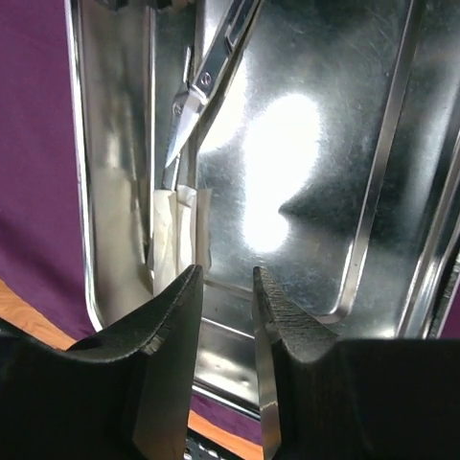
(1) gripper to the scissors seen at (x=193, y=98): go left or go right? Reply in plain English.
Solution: Aligning the TCP with the scissors seen at (x=193, y=98) requires a shift to the left.
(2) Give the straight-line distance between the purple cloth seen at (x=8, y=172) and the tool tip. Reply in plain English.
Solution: Right now, the purple cloth seen at (x=8, y=172) is 7.9 inches from the gripper tips.
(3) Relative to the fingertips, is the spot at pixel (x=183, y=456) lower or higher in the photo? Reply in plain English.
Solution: The spot at pixel (x=183, y=456) is lower in the photo.
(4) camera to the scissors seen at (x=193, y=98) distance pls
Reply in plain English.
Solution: Looking through the camera, the scissors seen at (x=193, y=98) is about 7.1 inches away.
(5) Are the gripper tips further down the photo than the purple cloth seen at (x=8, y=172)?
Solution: Yes.
